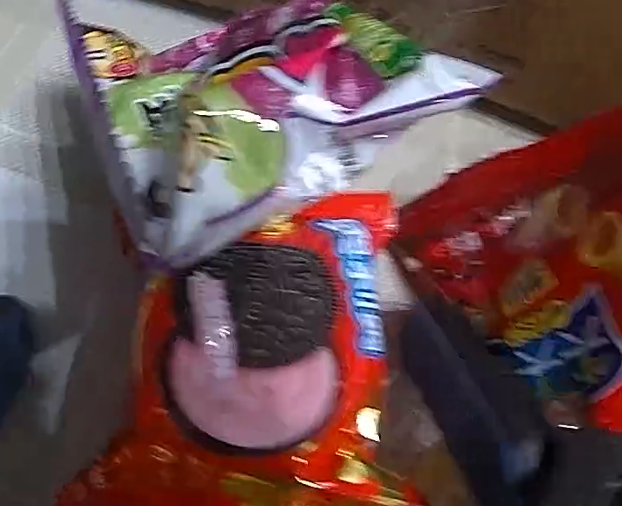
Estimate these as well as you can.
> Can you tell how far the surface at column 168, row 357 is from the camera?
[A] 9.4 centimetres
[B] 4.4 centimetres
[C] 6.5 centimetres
[A] 9.4 centimetres
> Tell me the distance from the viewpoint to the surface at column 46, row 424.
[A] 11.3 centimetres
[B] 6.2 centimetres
[A] 11.3 centimetres
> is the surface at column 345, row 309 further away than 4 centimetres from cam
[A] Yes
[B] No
[A] Yes
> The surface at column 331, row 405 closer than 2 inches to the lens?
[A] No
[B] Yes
[A] No
